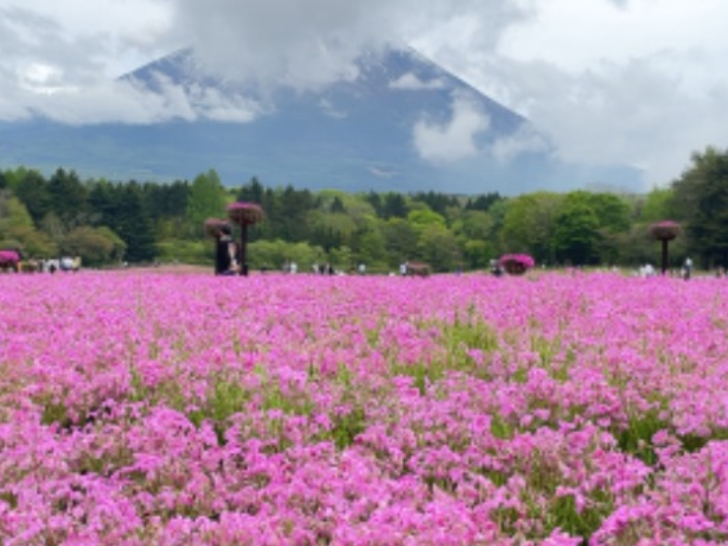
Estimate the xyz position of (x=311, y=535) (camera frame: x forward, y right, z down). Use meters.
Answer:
(4.39, -0.27, 1.35)

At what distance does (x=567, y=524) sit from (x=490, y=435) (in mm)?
1274

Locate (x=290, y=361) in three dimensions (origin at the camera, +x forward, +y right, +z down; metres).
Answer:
(8.65, -0.75, 0.90)

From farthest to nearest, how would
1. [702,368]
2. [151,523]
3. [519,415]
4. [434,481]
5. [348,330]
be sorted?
[348,330], [702,368], [519,415], [434,481], [151,523]

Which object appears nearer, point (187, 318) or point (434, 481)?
point (434, 481)

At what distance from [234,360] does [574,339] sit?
391 cm

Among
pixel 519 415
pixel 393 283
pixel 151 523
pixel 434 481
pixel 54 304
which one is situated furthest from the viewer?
pixel 393 283

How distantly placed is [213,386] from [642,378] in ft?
12.6

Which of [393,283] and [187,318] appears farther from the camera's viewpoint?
[393,283]

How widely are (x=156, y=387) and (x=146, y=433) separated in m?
1.61

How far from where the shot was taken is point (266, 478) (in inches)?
222

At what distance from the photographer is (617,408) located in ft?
23.2

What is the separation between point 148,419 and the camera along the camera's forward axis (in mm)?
6406

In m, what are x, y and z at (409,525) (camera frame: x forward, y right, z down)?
(4.43, 0.23, 1.30)

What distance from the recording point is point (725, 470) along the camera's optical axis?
5356mm

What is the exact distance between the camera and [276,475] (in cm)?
538

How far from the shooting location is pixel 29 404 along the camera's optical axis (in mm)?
6883

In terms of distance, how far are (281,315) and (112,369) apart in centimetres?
432

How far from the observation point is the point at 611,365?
843cm

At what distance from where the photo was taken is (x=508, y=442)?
6.09 m

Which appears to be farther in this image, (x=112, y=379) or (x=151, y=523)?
(x=112, y=379)

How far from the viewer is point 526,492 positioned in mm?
5368

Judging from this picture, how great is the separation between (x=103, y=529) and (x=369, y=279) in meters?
15.0
